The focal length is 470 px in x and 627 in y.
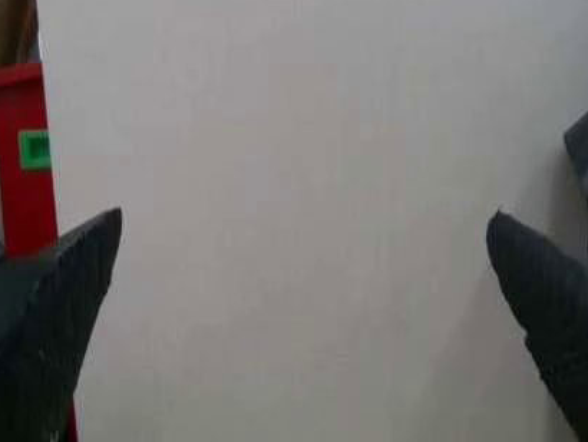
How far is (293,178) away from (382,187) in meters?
0.085

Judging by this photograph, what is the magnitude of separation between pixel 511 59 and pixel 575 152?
3.41 inches

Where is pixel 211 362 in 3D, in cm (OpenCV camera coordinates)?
(-8.6, 11.1, 48.1)

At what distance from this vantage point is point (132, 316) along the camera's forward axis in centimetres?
48.7

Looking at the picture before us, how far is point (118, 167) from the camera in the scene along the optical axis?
18.68 inches

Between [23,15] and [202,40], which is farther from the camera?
[23,15]

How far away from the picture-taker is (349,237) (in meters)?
0.452

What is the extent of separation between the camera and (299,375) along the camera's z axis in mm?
469

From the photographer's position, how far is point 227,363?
478 millimetres

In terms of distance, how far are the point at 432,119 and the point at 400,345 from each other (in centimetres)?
16.2

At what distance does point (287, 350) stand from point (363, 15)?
25.4 centimetres

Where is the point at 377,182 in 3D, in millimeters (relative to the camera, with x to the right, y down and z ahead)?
(79, -27, 445)

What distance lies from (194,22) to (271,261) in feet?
0.637

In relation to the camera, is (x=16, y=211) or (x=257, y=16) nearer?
(x=257, y=16)

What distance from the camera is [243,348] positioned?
1.557ft

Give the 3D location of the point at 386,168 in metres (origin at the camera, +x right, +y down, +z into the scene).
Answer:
(0.087, -0.037, 0.444)

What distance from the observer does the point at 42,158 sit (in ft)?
1.944

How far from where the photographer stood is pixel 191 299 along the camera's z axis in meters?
0.478

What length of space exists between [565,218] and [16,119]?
64.3 centimetres

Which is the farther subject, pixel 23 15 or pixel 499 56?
pixel 23 15

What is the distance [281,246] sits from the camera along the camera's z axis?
46.1 centimetres
